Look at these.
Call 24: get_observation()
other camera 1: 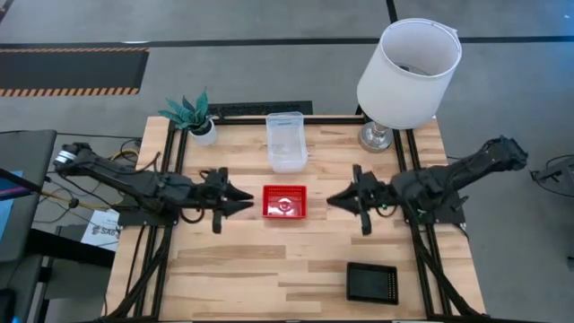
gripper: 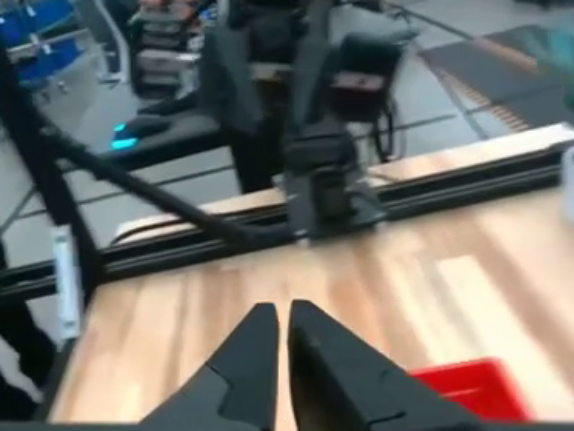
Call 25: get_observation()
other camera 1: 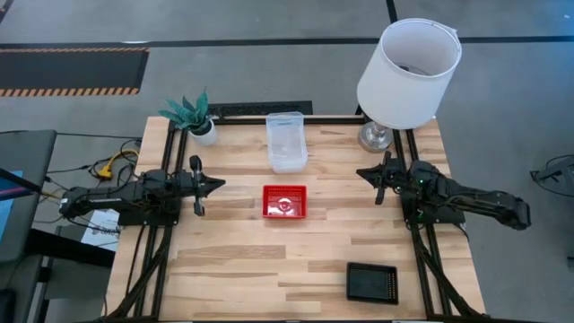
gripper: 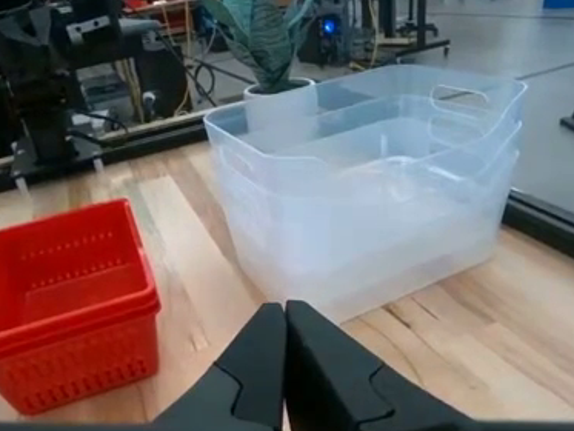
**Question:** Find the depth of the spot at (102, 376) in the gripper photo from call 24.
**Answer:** 21.7 inches

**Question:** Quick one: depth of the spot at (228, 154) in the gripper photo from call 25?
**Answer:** 13.5 inches

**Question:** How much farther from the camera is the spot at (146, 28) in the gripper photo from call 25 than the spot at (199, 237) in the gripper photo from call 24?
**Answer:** 14.2 inches

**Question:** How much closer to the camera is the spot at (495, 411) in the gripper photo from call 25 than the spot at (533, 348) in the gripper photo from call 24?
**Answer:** 8.5 inches

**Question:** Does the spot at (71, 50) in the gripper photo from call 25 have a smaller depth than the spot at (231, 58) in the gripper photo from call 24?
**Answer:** No

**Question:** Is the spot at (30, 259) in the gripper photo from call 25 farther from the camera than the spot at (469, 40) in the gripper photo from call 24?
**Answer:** No

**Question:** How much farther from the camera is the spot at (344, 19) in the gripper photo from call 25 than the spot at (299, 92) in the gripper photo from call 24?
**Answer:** 180.1 inches

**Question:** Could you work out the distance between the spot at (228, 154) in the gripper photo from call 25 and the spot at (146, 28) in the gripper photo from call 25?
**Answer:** 35.5 inches

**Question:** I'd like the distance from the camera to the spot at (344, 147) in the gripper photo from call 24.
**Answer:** 26.3 inches

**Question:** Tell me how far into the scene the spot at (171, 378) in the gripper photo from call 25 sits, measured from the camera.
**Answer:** 12.3 inches

